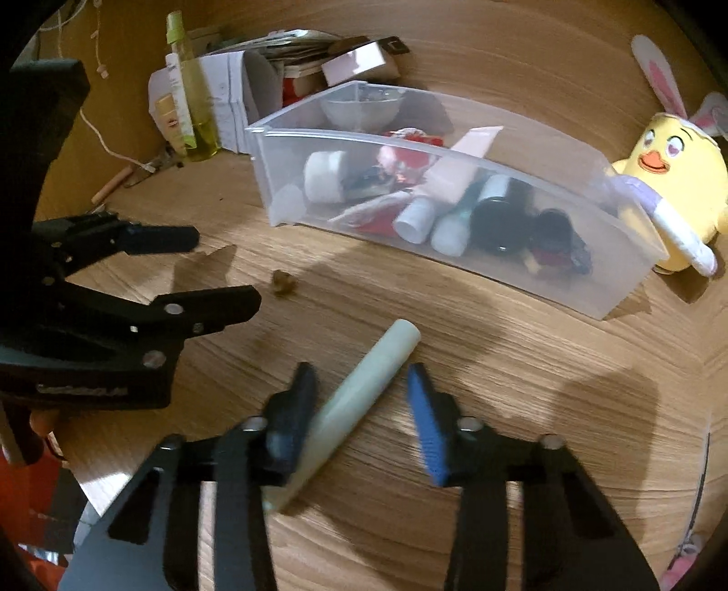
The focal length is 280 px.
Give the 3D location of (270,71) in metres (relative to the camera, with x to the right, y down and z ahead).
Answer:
(-0.096, -0.252, 0.218)

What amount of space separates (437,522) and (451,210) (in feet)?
0.487

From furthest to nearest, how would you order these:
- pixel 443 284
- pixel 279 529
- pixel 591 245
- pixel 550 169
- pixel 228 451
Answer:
1. pixel 550 169
2. pixel 443 284
3. pixel 591 245
4. pixel 279 529
5. pixel 228 451

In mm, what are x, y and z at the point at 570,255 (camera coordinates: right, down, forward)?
(115, -26, 120)

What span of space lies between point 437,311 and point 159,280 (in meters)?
0.190

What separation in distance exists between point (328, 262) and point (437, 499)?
0.470ft

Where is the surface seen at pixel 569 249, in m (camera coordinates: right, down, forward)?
(0.113, -0.028, 0.117)

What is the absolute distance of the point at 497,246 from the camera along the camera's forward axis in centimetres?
14.1

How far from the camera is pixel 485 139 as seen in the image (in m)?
0.182

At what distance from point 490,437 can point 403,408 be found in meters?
0.053

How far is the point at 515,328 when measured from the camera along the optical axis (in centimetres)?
14.2

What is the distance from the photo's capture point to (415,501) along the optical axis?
93mm

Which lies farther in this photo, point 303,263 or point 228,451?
point 303,263

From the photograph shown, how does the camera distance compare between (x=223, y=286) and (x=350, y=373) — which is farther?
(x=223, y=286)

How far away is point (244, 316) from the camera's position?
0.423 ft

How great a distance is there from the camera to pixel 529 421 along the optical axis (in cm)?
11.0

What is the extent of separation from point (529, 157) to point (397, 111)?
0.446 feet

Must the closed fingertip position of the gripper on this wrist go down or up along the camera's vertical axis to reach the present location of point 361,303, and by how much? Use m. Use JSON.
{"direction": "up", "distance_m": 0.036}

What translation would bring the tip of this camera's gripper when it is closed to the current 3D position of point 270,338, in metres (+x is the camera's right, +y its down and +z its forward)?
(-0.047, -0.018, 0.012)

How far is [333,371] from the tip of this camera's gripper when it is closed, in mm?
14

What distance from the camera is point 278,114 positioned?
0.486ft

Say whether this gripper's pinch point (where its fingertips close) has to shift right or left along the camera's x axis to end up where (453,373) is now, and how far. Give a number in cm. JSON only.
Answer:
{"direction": "right", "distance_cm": 4.5}

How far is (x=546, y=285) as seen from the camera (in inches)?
5.70

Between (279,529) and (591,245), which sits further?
(591,245)

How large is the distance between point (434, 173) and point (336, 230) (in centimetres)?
8.1

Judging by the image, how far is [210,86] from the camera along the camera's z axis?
0.727 ft

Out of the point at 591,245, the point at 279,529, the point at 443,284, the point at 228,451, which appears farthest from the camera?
the point at 443,284
